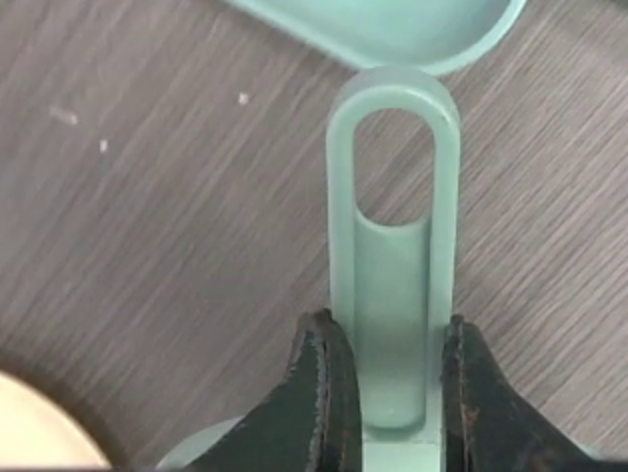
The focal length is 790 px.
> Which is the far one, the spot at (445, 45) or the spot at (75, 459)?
The spot at (75, 459).
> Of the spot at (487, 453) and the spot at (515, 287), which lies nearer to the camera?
The spot at (487, 453).
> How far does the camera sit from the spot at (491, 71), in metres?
0.261 m.
